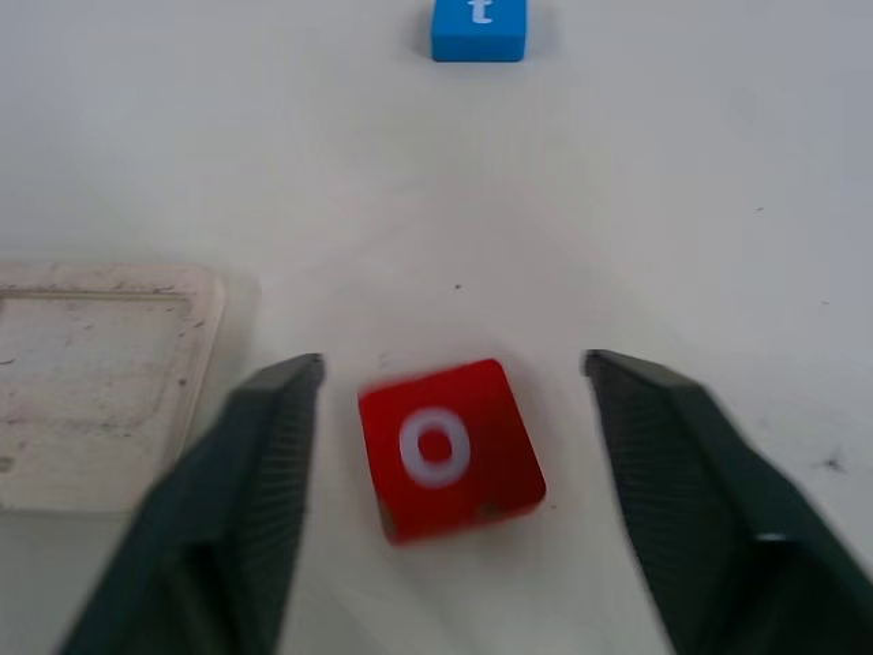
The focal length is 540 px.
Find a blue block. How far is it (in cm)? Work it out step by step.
Pixel: (471, 30)
Edge pixels: (431, 30), (525, 30)
Apparent size = 525 - 431 = 94 px
True size ~ 2.9 cm
Depth = focal length * true size / apparent size = 540 * 2.9 / 94 = 16.7 cm
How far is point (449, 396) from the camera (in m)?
0.108
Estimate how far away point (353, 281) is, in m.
0.133
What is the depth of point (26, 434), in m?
0.112
